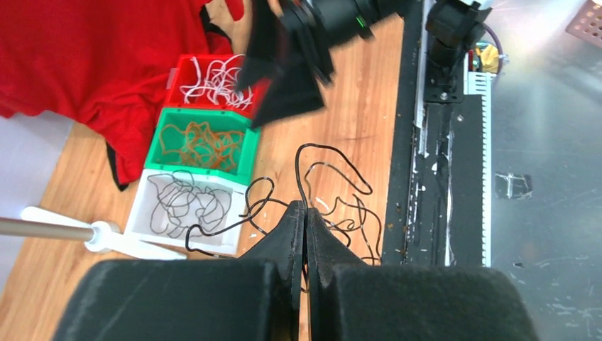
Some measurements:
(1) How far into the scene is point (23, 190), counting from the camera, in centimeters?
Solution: 60.6 centimeters
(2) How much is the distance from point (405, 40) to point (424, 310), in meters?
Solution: 0.689 meters
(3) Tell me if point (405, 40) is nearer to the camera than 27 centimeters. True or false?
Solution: False
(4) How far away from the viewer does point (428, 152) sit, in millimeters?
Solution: 550 millimeters
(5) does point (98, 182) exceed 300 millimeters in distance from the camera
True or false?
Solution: True
